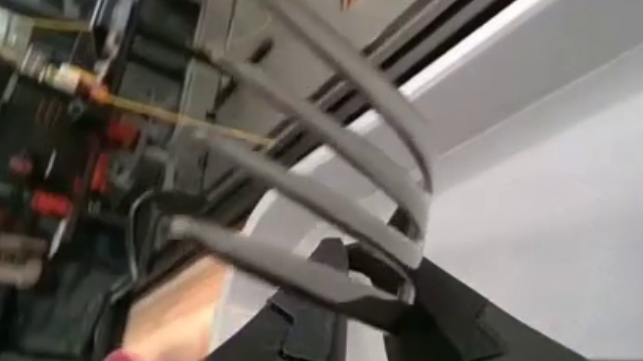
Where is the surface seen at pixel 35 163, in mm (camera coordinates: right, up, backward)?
(-1064, 65, -1888)

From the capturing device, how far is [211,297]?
32.2cm

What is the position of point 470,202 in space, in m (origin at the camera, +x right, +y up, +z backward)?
(0.048, -0.007, -0.166)

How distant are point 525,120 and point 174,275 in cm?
31.0

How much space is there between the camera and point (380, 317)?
84 millimetres

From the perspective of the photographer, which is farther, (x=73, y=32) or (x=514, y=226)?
(x=73, y=32)

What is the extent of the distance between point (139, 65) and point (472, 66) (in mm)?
3828

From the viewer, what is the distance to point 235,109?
3.059m

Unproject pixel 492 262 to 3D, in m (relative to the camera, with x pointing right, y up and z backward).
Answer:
(0.051, -0.024, -0.152)

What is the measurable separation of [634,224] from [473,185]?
5.3 cm

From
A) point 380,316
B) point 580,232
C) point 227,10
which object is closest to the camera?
point 380,316

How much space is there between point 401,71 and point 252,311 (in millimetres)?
134

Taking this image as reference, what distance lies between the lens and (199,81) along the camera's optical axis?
3.662 m

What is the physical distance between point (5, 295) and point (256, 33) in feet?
6.183

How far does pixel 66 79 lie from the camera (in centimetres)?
219.2

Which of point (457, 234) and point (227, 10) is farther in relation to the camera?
point (227, 10)

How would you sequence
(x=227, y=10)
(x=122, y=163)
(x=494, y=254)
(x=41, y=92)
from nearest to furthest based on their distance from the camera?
(x=494, y=254), (x=41, y=92), (x=122, y=163), (x=227, y=10)

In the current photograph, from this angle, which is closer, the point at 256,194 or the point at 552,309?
the point at 552,309

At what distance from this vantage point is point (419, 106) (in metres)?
0.175

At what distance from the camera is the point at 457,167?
0.175 m

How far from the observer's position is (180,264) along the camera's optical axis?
379 millimetres

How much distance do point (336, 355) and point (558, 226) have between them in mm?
95

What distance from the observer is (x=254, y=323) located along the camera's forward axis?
0.069 metres
